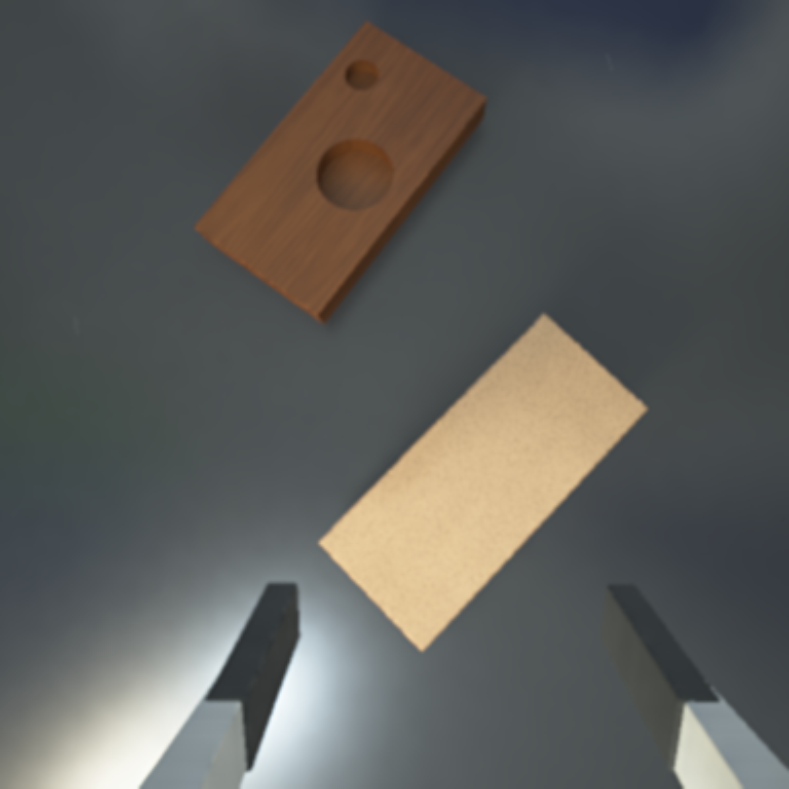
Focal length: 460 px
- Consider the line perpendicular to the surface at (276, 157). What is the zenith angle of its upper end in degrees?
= 0
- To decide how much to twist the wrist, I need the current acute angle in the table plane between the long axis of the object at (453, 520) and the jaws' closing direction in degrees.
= 46
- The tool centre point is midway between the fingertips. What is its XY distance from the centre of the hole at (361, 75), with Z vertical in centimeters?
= 25.0
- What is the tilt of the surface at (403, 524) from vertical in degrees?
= 90
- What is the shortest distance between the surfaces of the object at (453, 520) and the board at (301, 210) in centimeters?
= 7.9
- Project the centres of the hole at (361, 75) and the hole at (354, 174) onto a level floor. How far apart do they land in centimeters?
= 5.7
